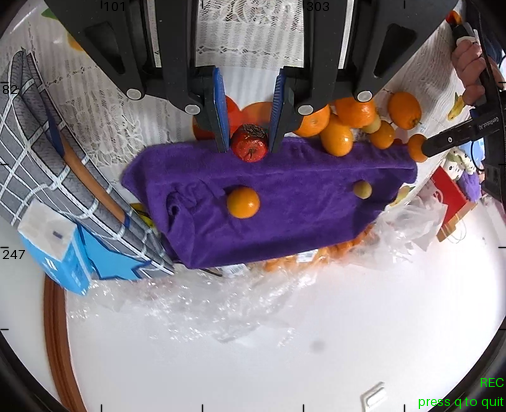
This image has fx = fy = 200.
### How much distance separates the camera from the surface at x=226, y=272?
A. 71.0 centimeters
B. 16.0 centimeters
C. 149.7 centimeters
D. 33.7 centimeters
D

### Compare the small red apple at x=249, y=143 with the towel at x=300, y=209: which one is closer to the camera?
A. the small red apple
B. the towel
A

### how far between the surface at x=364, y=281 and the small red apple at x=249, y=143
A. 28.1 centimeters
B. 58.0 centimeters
B

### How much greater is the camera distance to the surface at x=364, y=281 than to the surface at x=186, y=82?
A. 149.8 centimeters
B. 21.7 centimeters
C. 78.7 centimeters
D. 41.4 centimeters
D

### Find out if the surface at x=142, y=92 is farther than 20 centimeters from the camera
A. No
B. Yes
A

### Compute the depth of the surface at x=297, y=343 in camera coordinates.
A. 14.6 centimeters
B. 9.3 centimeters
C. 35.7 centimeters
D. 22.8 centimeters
C

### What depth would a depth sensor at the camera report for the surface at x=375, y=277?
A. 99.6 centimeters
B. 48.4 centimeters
B

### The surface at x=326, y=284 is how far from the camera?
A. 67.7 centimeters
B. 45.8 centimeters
B

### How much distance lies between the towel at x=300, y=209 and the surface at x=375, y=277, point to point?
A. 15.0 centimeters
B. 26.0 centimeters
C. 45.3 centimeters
C

